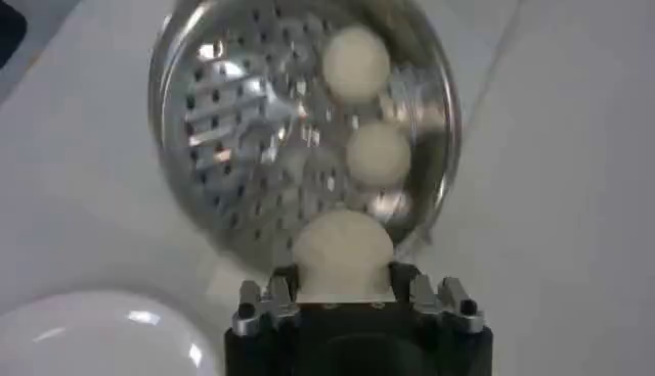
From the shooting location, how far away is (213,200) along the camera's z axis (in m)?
0.318

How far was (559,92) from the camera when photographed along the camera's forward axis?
56.1cm

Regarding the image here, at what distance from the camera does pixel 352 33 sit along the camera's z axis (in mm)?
338

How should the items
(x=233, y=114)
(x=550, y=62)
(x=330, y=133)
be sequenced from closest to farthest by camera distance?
(x=233, y=114), (x=330, y=133), (x=550, y=62)

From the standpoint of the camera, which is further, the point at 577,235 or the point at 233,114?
the point at 577,235

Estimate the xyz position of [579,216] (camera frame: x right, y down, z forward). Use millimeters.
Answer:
(451, 42, 595)

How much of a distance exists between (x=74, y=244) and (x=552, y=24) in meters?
0.801

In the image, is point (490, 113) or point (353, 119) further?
point (490, 113)

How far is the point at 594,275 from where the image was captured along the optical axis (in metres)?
0.609

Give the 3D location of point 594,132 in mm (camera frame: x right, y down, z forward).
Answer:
(454, -104, 566)

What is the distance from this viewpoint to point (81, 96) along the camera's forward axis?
1.307 feet

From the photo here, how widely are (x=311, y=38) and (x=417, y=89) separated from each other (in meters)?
0.129

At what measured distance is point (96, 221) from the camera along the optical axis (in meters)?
0.402

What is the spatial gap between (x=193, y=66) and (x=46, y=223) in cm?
26.4

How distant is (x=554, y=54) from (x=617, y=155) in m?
0.209

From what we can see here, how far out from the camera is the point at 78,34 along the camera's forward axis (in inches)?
15.67

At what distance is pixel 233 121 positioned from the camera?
1.074 feet

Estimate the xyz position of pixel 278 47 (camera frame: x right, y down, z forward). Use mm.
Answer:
(-53, -151, 345)

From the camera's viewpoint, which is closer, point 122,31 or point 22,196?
point 22,196

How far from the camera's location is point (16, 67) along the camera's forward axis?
74.3cm

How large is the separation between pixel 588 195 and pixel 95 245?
2.551 ft

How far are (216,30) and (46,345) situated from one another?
0.398 m

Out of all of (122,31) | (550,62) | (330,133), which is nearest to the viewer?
(330,133)
